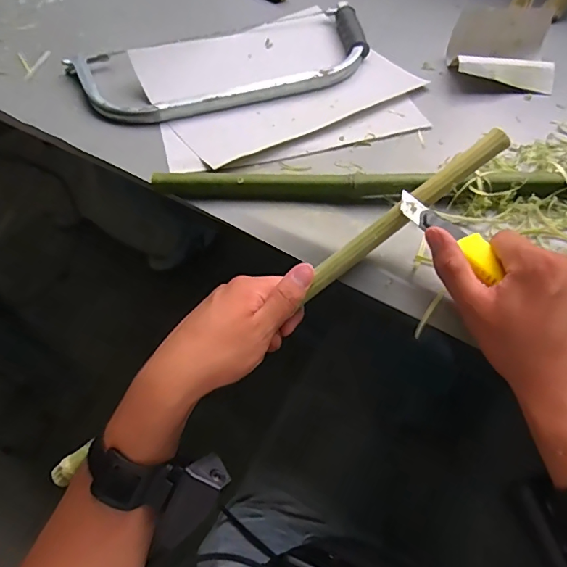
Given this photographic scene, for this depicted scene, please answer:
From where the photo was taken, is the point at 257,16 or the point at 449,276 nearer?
the point at 449,276

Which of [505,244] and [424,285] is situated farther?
[424,285]

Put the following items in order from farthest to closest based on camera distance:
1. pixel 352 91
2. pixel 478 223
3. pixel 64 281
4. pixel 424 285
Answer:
pixel 64 281 > pixel 352 91 > pixel 478 223 > pixel 424 285

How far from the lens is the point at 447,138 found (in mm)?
494

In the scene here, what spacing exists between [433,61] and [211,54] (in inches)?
10.67

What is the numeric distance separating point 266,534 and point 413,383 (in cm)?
23.4

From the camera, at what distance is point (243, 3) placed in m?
0.71

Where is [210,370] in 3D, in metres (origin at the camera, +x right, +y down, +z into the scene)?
(-0.051, 0.060, 0.331)

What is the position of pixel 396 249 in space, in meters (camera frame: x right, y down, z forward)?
(0.095, -0.029, 0.399)

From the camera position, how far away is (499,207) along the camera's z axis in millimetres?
422

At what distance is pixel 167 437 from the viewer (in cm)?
33.3

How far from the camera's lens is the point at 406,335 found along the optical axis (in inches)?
22.49

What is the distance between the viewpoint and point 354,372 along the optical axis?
597mm

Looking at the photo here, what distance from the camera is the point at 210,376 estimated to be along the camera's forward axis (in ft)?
1.09

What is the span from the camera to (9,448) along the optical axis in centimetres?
113.3

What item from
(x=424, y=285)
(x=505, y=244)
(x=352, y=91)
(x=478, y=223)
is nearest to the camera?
(x=505, y=244)

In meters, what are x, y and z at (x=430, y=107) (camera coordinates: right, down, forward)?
(0.161, -0.192, 0.520)

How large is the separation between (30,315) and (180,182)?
0.82 m

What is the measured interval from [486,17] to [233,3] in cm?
36.9

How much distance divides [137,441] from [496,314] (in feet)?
0.84

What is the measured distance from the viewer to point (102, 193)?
108.5 centimetres

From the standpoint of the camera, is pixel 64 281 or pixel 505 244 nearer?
pixel 505 244

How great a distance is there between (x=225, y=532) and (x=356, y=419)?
19.4cm
